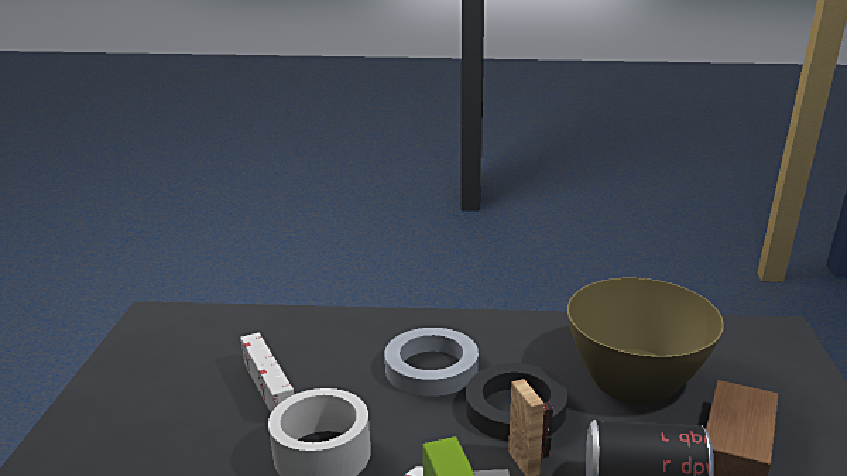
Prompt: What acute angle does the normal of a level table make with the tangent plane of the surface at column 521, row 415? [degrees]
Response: about 0°

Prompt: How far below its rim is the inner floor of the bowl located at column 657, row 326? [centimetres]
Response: about 8 centimetres

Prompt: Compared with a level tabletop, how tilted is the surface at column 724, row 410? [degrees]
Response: about 0°

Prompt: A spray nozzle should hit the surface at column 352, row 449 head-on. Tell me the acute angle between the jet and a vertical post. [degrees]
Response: about 90°

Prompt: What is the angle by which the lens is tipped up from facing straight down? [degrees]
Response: about 65°

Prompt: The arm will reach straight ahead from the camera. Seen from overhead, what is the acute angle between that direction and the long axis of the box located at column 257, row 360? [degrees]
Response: about 26°

